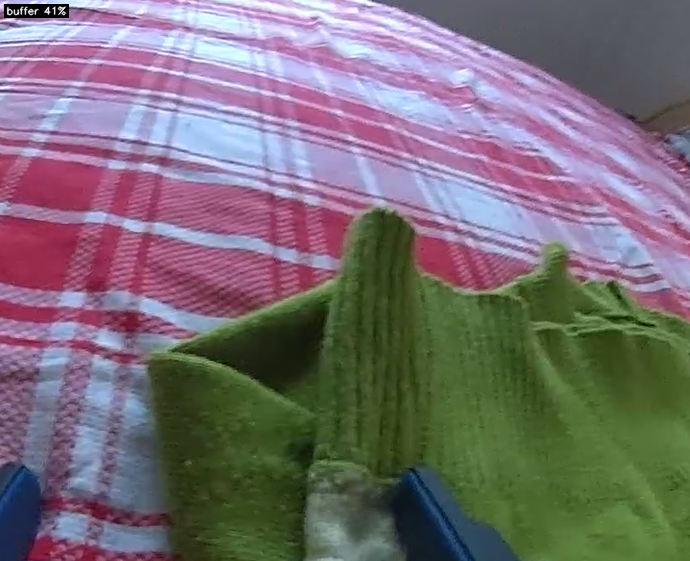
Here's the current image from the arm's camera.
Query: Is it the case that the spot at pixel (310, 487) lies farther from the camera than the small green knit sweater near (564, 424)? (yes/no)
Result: no
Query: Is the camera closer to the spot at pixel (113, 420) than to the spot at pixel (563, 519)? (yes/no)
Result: yes
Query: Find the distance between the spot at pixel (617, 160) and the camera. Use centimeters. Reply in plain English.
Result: Close to 67.4 cm.
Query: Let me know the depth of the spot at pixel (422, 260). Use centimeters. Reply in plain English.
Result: 22.4 cm from the camera.
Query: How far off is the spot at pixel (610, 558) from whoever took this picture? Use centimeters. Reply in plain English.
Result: I'd estimate 13.5 cm.
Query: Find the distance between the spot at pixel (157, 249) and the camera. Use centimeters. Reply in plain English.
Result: Maybe 16.1 cm.
